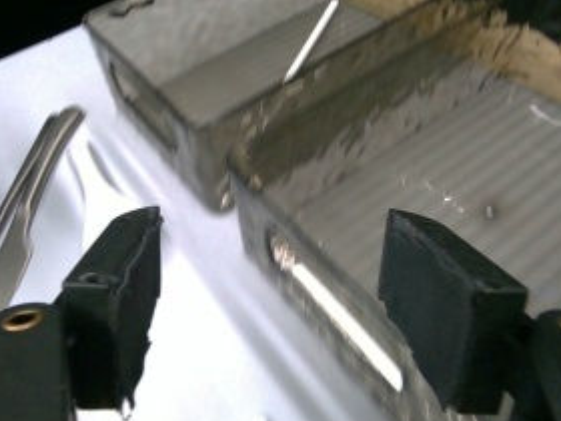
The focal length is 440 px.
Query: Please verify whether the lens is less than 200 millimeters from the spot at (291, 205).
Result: No.
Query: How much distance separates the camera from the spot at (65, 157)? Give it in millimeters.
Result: 317 millimeters.
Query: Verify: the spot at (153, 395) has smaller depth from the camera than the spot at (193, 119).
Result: Yes.
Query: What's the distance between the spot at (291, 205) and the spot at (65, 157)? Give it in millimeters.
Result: 181 millimeters.
